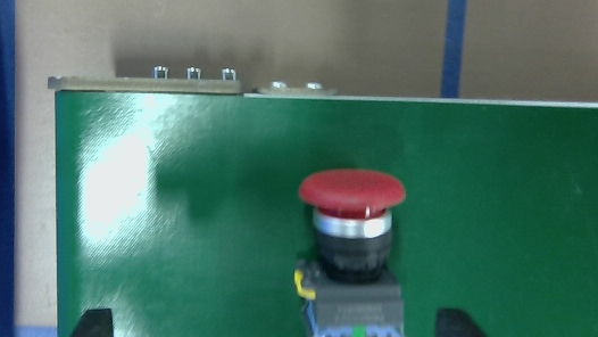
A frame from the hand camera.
| measured fingertip distance to the red button (centimetres) | 7.0 |
